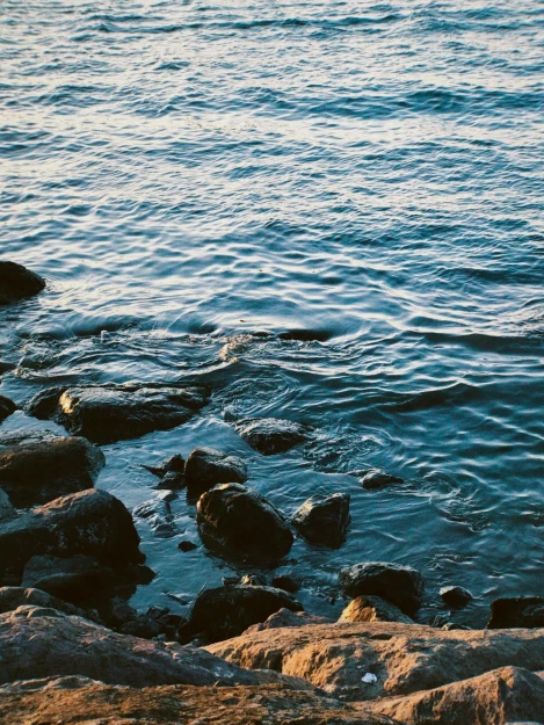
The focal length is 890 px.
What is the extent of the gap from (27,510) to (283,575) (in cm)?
212

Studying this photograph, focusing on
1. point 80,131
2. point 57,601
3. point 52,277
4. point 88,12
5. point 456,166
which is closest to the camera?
point 57,601

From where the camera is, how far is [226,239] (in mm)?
14675

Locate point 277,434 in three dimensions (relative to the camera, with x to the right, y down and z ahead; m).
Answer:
(0.06, 0.72, 8.89)

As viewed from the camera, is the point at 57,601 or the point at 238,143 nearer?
the point at 57,601

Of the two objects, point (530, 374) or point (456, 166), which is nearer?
point (530, 374)

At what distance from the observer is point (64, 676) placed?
12.7ft

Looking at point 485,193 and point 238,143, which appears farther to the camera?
point 238,143

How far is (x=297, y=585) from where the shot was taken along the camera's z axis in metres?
6.85

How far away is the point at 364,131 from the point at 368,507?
42.1 ft

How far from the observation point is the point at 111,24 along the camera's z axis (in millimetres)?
29763

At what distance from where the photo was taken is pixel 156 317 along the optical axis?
12.3 metres

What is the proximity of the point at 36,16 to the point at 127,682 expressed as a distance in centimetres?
3139

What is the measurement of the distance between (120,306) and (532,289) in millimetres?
5718

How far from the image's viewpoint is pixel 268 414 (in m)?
9.60

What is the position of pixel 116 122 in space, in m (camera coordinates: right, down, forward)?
(-3.70, -5.72, 21.20)

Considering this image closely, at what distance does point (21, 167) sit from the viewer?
18946mm

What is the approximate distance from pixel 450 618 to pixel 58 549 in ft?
9.82

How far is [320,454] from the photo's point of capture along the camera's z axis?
874 cm

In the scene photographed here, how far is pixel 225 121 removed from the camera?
67.4 feet

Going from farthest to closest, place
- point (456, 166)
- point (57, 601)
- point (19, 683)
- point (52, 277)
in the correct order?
point (456, 166)
point (52, 277)
point (57, 601)
point (19, 683)

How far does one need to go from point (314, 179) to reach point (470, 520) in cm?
1031

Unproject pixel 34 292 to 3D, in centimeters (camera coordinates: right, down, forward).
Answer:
(-353, -103, 1320)
